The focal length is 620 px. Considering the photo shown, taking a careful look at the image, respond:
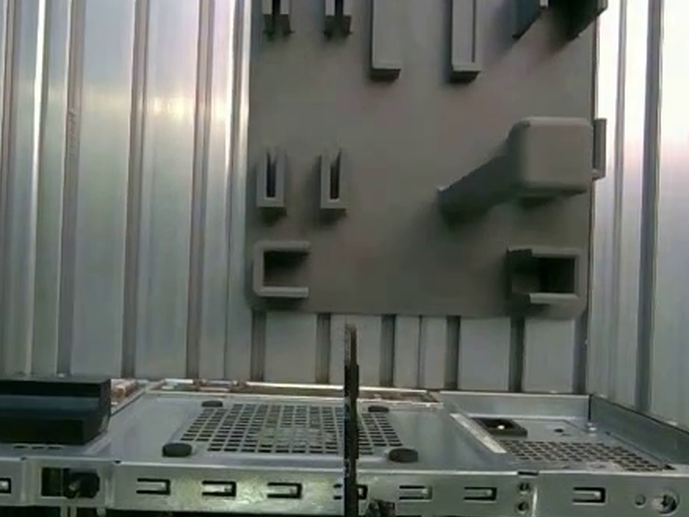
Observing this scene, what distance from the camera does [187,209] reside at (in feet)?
1.221

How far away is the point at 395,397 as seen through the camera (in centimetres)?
34.8

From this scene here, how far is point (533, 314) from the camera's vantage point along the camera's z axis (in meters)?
0.380

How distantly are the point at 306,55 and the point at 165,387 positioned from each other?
8.28 inches

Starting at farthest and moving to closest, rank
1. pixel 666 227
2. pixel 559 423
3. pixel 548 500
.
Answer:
pixel 666 227 → pixel 559 423 → pixel 548 500

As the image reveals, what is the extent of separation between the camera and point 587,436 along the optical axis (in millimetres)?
333

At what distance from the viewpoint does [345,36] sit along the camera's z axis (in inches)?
14.84

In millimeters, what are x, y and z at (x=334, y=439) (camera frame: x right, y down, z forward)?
(-4, 73, 248)

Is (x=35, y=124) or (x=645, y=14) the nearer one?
(x=35, y=124)

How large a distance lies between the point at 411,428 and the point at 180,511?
0.110 m

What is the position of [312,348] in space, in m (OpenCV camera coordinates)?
(-0.020, 0.055, 0.373)

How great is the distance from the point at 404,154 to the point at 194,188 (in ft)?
0.419

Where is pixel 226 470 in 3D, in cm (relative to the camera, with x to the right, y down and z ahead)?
(-4.0, 7.1, 20.2)

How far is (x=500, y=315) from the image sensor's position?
0.379m

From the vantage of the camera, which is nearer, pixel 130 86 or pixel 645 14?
pixel 130 86

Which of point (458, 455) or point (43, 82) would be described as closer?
point (458, 455)

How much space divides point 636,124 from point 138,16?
1.022 feet

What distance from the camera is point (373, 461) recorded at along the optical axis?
0.217m

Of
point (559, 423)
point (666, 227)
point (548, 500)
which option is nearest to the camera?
point (548, 500)

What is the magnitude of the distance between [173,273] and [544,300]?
21.3cm

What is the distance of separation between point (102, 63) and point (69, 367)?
0.608ft

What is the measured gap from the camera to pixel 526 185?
24.1 centimetres

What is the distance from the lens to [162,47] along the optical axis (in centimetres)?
37.5
